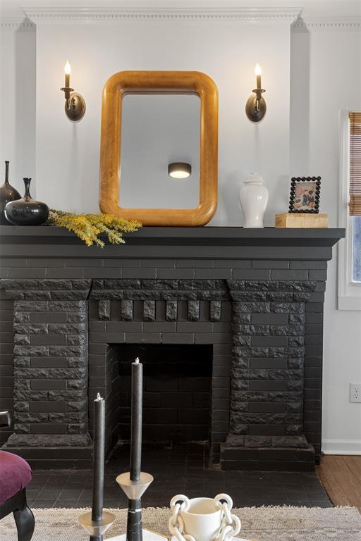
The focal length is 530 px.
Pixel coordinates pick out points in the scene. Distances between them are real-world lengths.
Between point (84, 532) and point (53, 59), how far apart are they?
248 cm

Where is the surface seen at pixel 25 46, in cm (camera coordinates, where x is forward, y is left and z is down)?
(317, 93, -135)

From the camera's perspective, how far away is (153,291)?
2.90 metres

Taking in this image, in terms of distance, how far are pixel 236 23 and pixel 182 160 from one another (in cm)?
86

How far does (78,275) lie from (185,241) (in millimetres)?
610

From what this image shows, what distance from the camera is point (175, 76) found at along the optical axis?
2916 mm

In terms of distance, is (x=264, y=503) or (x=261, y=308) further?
(x=261, y=308)

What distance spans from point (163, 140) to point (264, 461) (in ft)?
6.11

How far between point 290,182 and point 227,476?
1.66 m

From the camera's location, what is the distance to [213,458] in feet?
9.61

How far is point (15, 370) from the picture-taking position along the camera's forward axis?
2912 mm

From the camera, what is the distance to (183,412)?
325 cm

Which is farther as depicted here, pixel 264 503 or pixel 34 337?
pixel 34 337

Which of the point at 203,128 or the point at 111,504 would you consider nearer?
the point at 111,504

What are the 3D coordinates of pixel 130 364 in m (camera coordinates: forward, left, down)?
(3.25, 0.31, 0.58)

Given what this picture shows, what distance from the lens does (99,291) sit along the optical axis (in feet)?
9.52

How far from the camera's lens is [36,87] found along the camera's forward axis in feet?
10.2

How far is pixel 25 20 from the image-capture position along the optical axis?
3127 mm

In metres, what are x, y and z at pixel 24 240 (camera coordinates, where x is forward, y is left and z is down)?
(2.81, 0.83, -0.16)

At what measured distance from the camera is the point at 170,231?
274cm

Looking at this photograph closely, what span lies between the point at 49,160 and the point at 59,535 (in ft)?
6.38
